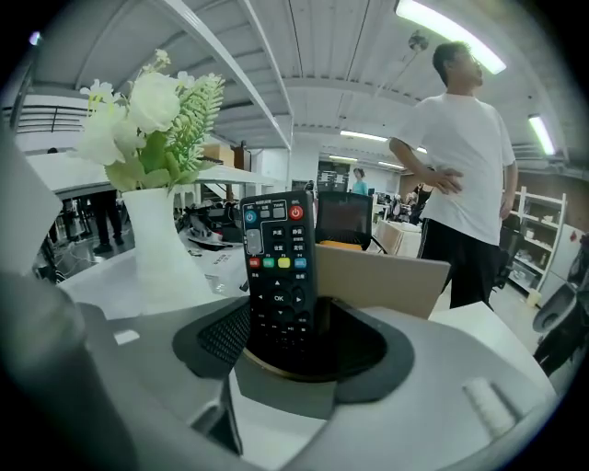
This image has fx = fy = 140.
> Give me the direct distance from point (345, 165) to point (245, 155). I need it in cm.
~496.7 centimeters
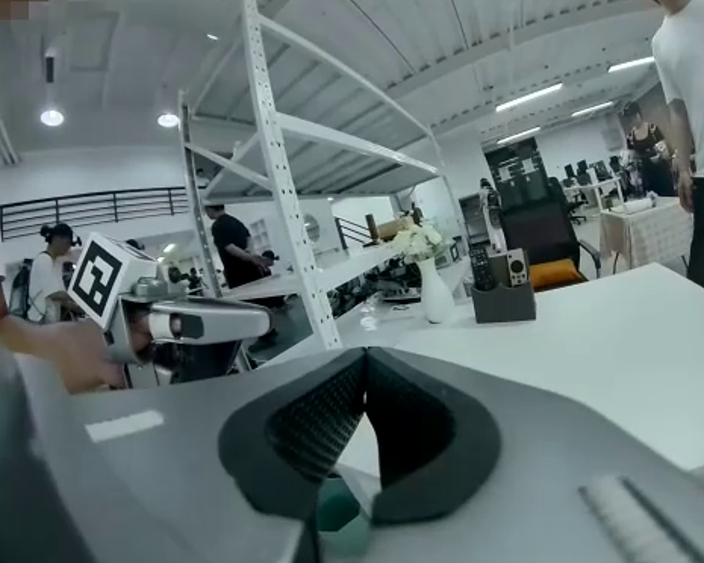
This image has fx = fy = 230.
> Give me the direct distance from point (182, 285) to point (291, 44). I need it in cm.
~90.8 centimeters
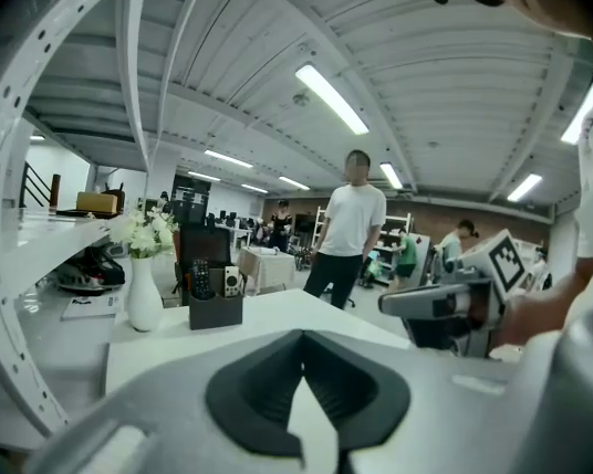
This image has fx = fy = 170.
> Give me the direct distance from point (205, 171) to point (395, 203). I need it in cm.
~584.0 centimeters
